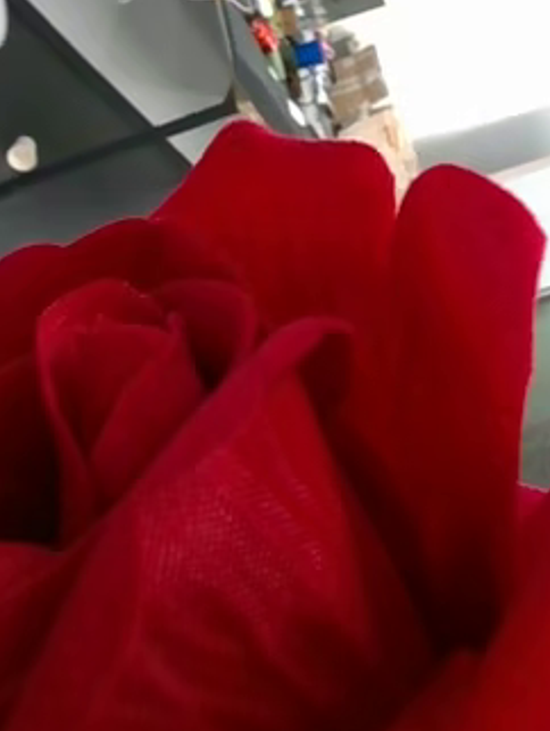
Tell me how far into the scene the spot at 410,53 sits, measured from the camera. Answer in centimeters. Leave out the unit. 297.5
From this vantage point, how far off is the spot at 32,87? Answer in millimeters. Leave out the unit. 2464
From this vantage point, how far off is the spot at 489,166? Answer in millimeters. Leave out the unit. 3866
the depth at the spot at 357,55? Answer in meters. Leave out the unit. 2.802
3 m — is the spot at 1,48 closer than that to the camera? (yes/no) Yes.
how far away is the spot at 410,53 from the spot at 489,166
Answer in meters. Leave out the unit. 1.025
